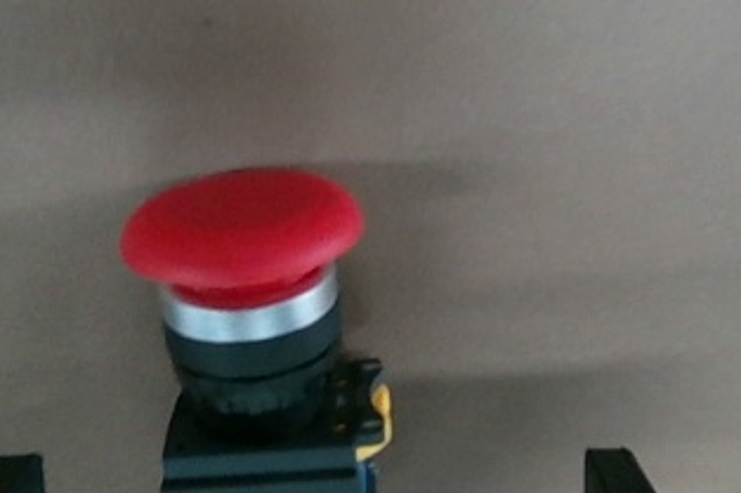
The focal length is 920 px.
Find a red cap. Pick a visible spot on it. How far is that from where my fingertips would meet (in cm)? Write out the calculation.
Where the fingertips would meet: at (315, 468), depth ≈ 16.4 cm
Red cap: at (237, 239), depth ≈ 14.8 cm
Ahead = object depth - fingertip depth = 14.8 - 16.4 = -1.6 cm
Right of the fingertips ≈ -1.2 cm
Down from the fingertips ≈ -4.3 cm
Distance = sqrt(ahead^2 + right^2 + down^2) = sqrt((-1.6)^2 + (-1.2)^2 + (-4.3)^2) = 4.7 cm
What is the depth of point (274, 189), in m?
0.162
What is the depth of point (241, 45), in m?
0.162
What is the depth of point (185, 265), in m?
0.145
